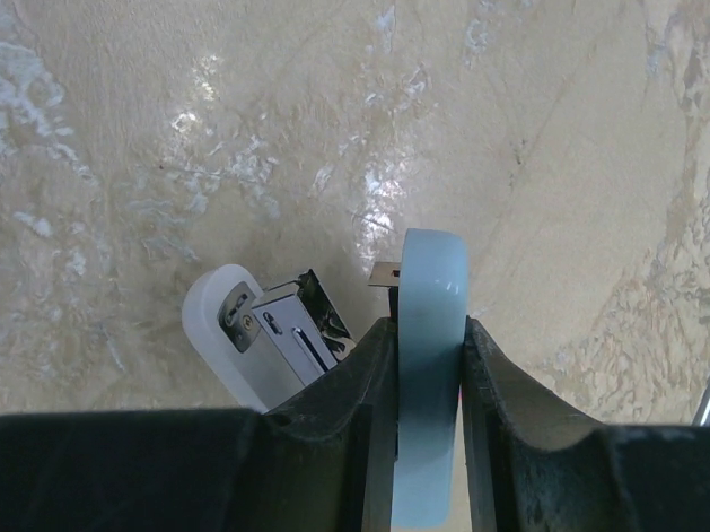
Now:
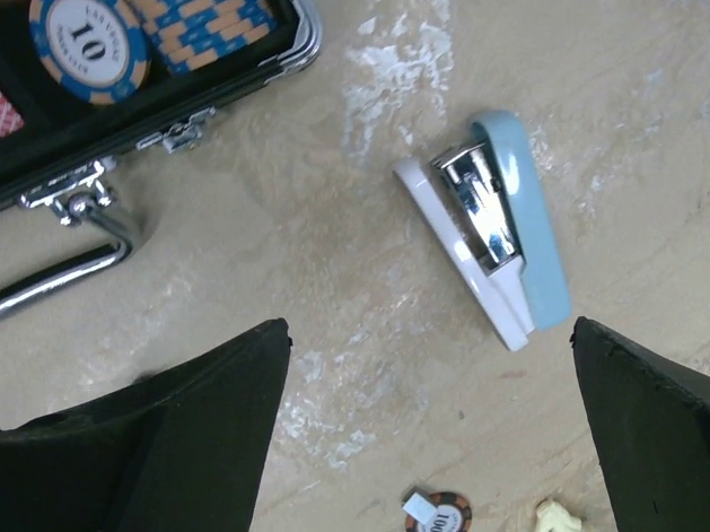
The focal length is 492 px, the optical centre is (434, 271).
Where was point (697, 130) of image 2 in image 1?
[474, 70]
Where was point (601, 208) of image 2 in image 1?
[395, 211]
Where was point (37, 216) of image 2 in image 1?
out of view
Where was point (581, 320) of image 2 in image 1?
moved
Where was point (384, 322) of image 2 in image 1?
hidden
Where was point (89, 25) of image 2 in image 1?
out of view
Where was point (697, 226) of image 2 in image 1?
[527, 186]
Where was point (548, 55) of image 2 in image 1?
[217, 34]
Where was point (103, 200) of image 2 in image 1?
out of view
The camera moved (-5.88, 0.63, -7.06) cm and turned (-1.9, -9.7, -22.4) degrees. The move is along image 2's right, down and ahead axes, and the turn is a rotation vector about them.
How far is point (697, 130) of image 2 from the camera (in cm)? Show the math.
Same point in image 1: (474, 70)
Lens distortion: small
Corrected for the turn = (474, 70) rotated by (1.9, 9.7, 22.4) degrees = (641, 91)
Parallax in x = 641 - 697 = -56 px
Pixels from centre = 641 - 434 = 207 px
Depth = (focal length · move right - pixels from centre · move ahead) / parallax = (492 · (-5.88) - 207 · (-7.06)) / (-56) = (-2892.96 - (-1461.42)) / (-56) = -1431.54 / (-56) = 25.6 cm
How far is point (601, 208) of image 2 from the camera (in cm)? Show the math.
Same point in image 1: (395, 211)
Lens distortion: small
Corrected for the turn = (395, 211) rotated by (1.9, 9.7, 22.4) degrees = (506, 200)
Parallax in x = 506 - 601 = -95 px
Pixels from centre = 506 - 434 = 72 px
Depth = (focal length · move right - pixels from centre · move ahead) / parallax = (492 · (-5.88) - 72 · (-7.06)) / (-95) = (-2892.96 - (-508.32)) / (-95) = -2384.64 / (-95) = 25.1 cm
